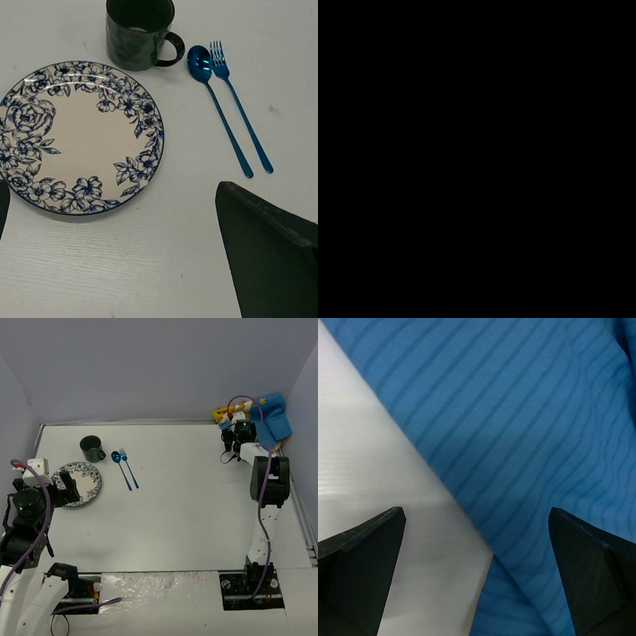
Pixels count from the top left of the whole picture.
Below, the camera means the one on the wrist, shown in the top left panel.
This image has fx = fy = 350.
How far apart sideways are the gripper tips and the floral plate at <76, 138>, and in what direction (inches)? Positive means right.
-2.3
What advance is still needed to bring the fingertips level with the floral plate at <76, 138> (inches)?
8.5
